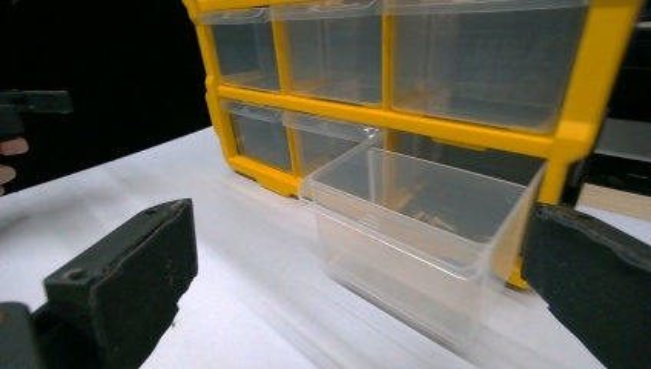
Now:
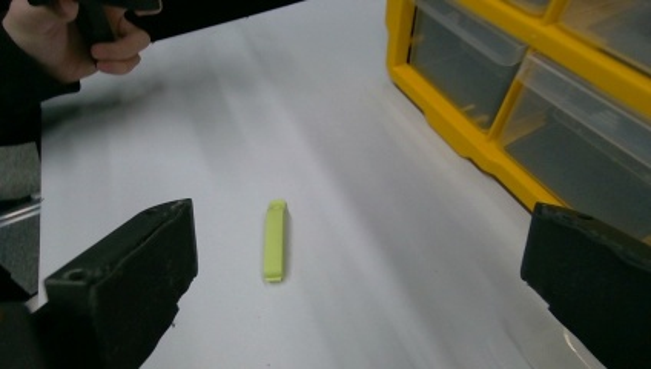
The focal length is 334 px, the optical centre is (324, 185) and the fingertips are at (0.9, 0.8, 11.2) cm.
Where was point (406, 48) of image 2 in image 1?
[234, 145]
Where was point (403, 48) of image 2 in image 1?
[232, 146]
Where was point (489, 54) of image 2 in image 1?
[267, 120]
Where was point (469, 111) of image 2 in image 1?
[280, 165]
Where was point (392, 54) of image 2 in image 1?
[225, 151]
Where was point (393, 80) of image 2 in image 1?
[234, 169]
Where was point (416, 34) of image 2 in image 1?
[239, 135]
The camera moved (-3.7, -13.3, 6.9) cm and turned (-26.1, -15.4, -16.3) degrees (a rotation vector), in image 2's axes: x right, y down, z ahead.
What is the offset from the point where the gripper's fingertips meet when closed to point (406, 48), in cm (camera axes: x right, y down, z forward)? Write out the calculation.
Match in image 1: (234, 145)
Lens distortion: small
With the camera's turn undone = (234, 145) rotated by (26.1, 15.4, 16.3) degrees = (359, -41)
Disparity in y = -41 − 48 = -89 px
Pixels from centre = -41 − 185 = -226 px
Depth = (focal length × move down − pixels from centre × move ahead) ÷ disparity = (334 × (-13.3) − (-226) × 6.9) ÷ (-89) = (-4442.2 − (-1559.4)) ÷ (-89) = -2882.8 ÷ (-89) = 32.4 cm
Right of the camera = (x − centre x) × depth ÷ focal length = (406 − 324) × 32.4 ÷ 334 = 8.0 cm
Down from the camera = (y − centre y) × depth ÷ focal length = (48 − 185) × 32.4 ÷ 334 = -13.3 cm
From the fingertips = (right, down, depth) − fingertips = (8.0, -13.3, 32.4) − (0.9, 0.8, 11.2) = (7.1, -14.1, 21.2) cm
Is that point where the fingertips would close? no
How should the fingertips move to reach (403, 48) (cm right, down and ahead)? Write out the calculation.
Match in image 1: (232, 146)
Lens distortion: small
With the camera's turn undone = (232, 146) rotated by (26.1, 15.4, 16.3) degrees = (357, -40)
Disparity in y = -40 − 48 = -88 px
Pixels from centre = -40 − 185 = -225 px
Depth = (focal length × move down − pixels from centre × move ahead) ÷ disparity = (334 × (-13.3) − (-225) × 6.9) ÷ (-88) = (-4442.2 − (-1552.5)) ÷ (-88) = -2889.7 ÷ (-88) = 32.8 cm
Right of the camera = (x − centre x) × depth ÷ focal length = (403 − 324) × 32.8 ÷ 334 = 7.8 cm
Down from the camera = (y − centre y) × depth ÷ focal length = (48 − 185) × 32.8 ÷ 334 = -13.5 cm
From the fingertips = (right, down, depth) − fingertips = (7.8, -13.5, 32.8) − (0.9, 0.8, 11.2) = (6.9, -14.3, 21.6) cm
Is that point where the fingertips would close? no
